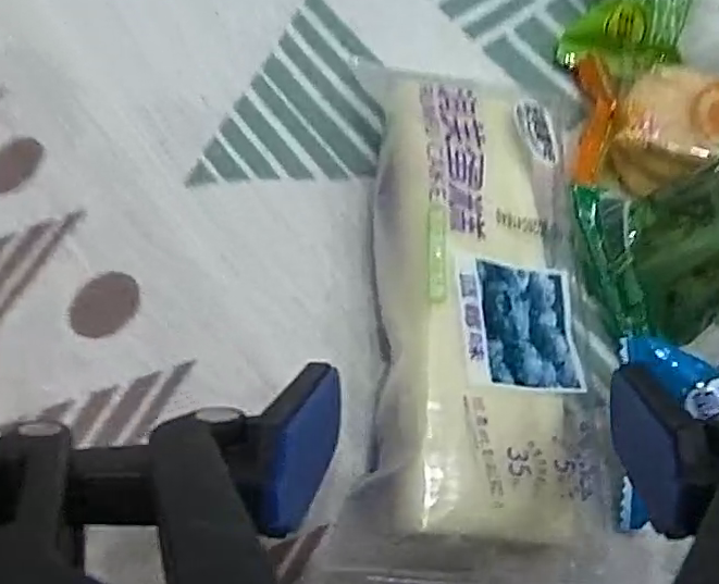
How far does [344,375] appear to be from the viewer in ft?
0.602

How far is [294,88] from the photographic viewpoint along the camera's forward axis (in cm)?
21.8

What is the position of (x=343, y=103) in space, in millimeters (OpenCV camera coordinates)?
(-5, -52, 219)

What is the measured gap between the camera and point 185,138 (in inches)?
8.08

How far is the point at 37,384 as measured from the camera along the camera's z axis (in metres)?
0.176

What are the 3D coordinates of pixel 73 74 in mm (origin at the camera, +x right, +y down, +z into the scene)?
(-80, -57, 208)

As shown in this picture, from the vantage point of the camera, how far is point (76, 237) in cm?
19.0

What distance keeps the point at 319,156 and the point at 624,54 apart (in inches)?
3.88

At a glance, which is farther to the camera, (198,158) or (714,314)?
(198,158)

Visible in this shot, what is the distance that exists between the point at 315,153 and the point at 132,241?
0.054 m

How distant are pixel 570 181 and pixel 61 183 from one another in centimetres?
13.3

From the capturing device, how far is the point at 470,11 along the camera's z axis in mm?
242

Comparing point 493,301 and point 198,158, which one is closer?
point 493,301

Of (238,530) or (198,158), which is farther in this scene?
(198,158)

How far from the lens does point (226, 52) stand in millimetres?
220

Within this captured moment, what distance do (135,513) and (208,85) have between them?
0.144 meters

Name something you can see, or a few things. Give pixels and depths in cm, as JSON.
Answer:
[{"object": "pale cake packet", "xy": [479, 289], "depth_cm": 16.9}, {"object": "dark green packet", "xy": [691, 246], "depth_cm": 18.1}]

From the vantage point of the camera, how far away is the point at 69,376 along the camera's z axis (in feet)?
0.582
